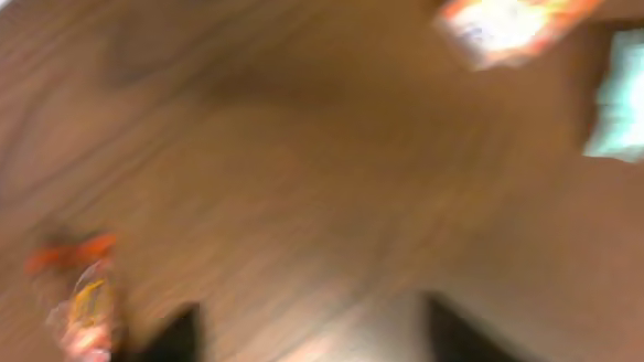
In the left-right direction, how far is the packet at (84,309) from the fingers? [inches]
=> Left 6.3in
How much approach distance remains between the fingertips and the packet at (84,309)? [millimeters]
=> 130mm
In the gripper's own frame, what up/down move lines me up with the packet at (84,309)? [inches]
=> Down 4.4in
